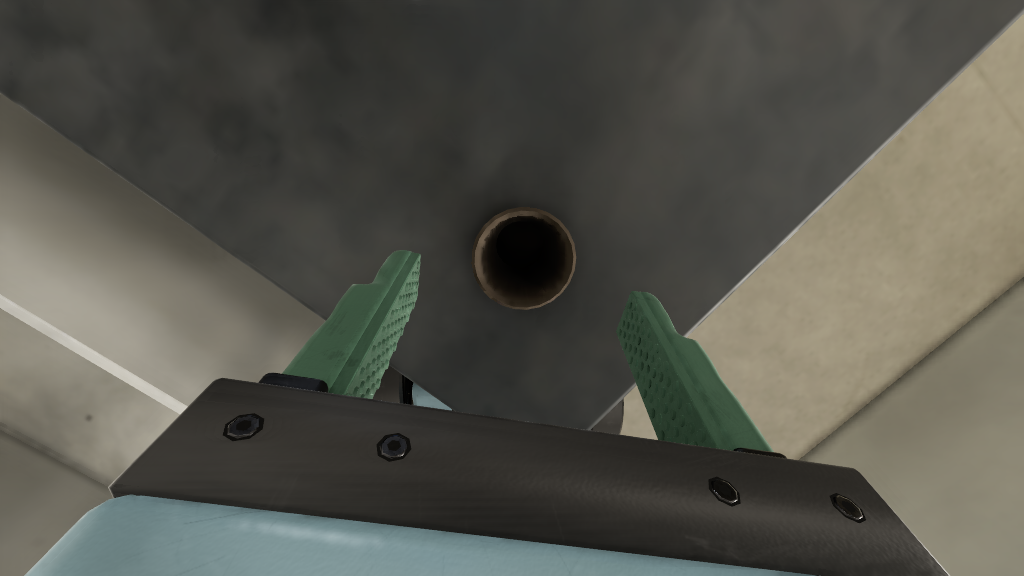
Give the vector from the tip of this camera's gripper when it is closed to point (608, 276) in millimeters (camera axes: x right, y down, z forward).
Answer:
(51, -9, 74)

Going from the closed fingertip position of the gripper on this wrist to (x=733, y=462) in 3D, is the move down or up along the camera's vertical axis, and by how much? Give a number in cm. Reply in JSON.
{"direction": "down", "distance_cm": 2.7}

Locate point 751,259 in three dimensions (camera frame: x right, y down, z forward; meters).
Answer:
(0.138, -0.016, 0.227)

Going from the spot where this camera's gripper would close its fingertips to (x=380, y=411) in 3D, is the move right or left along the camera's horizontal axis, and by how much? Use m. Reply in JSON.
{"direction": "left", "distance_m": 0.025}

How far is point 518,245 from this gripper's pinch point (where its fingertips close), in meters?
0.070

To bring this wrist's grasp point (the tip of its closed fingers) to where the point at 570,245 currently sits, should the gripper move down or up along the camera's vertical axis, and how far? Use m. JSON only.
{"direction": "up", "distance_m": 0.022}

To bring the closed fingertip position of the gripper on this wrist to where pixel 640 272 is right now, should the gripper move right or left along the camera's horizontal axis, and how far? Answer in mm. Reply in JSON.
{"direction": "right", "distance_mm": 70}

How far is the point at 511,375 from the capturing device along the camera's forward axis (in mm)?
243

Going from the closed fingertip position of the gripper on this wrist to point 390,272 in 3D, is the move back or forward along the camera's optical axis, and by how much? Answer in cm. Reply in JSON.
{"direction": "back", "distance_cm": 2.6}

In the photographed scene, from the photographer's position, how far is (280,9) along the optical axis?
7.30 inches

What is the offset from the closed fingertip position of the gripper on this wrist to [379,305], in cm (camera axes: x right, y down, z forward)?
(-4.1, 0.2, -4.3)

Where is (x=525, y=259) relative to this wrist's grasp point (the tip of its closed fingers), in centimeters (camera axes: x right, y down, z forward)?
(0.3, -1.8, 6.7)

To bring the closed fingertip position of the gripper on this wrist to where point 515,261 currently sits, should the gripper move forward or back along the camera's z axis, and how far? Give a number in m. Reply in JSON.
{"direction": "forward", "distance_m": 0.067}

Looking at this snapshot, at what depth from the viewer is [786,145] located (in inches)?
8.24

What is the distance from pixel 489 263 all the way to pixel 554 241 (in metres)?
0.034

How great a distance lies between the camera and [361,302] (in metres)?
0.108

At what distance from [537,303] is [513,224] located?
5.2 cm

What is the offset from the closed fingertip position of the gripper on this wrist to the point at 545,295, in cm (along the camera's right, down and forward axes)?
(1.2, 0.1, 3.5)

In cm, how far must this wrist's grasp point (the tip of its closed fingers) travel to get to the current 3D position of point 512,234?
7.1

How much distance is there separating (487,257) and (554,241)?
1.35 inches
